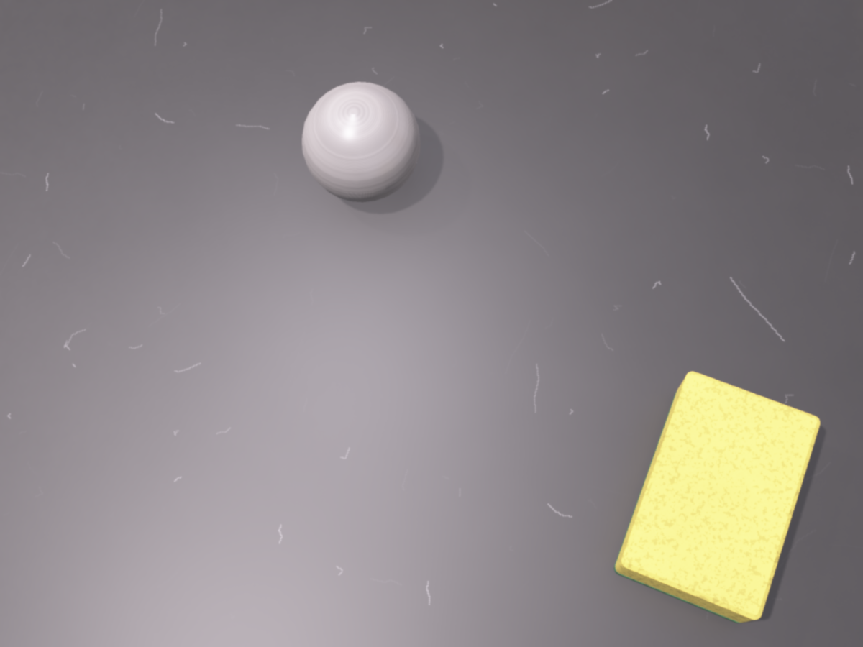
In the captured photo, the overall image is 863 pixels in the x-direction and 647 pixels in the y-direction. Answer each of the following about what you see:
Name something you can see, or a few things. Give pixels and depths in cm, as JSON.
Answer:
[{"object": "ball", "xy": [361, 141], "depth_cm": 53.9}]

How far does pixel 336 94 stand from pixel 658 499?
0.272 m

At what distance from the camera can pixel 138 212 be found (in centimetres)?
60.4

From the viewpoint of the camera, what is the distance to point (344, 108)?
542mm

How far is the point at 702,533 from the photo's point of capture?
0.485 m

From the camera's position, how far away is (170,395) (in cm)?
56.5

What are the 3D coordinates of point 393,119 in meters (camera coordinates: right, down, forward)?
(-0.020, -0.110, 0.546)

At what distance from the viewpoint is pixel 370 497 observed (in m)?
0.539

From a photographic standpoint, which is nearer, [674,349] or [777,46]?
[674,349]

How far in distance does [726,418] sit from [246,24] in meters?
0.382

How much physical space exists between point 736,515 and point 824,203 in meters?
0.201

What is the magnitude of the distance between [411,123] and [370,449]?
0.180 m

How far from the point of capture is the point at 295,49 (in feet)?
2.084

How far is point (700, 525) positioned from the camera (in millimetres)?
486

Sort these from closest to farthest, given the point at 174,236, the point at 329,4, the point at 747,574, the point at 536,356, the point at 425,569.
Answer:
the point at 747,574
the point at 425,569
the point at 536,356
the point at 174,236
the point at 329,4

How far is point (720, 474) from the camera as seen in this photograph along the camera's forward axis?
1.620 ft

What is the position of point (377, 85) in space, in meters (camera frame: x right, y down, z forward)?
(-0.030, -0.131, 0.560)

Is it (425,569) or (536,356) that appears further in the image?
(536,356)
